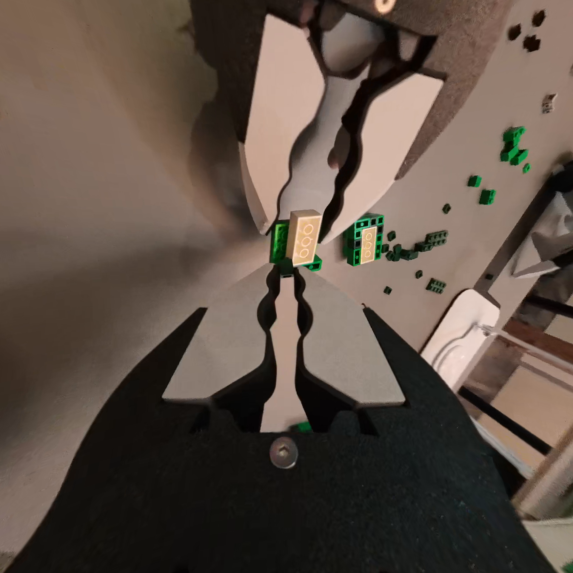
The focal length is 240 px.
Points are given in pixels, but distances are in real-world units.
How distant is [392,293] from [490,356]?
2.862 m

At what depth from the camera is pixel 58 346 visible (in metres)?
0.154

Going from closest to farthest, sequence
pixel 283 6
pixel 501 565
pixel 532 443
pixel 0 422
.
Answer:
pixel 501 565
pixel 283 6
pixel 0 422
pixel 532 443

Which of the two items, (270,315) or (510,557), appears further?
(270,315)

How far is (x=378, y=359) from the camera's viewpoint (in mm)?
74

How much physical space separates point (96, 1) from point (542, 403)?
4025 millimetres

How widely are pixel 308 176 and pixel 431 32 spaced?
0.353 feet

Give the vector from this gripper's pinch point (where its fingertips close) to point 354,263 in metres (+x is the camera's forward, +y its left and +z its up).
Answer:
(0.072, -0.061, 0.011)

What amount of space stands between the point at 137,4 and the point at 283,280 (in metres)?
0.174

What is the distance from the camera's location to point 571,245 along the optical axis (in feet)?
1.080

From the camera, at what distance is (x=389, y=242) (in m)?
0.247

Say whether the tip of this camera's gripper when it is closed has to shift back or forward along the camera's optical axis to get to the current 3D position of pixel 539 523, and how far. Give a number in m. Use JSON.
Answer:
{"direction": "forward", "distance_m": 0.099}

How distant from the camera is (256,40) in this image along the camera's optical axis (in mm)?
83

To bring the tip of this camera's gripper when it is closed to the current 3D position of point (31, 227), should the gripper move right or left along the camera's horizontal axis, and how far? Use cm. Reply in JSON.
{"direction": "left", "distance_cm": 13.6}

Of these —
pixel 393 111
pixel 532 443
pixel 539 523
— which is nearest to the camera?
pixel 393 111

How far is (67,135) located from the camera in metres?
0.121

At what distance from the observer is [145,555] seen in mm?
37

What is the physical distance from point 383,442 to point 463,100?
0.131m

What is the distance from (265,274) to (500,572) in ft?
0.334

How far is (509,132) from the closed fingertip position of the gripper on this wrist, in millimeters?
304

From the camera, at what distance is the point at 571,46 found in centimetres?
25.3

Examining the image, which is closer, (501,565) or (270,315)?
(501,565)

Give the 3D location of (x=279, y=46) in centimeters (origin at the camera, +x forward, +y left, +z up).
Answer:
(8.4, 0.2, 8.4)

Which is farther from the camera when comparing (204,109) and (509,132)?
(509,132)

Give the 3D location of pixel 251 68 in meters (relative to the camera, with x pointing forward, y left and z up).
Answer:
(0.088, 0.013, 0.080)

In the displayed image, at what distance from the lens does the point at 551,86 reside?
10.34 inches

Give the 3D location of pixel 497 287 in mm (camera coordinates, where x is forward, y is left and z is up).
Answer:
(387, -340, -1)
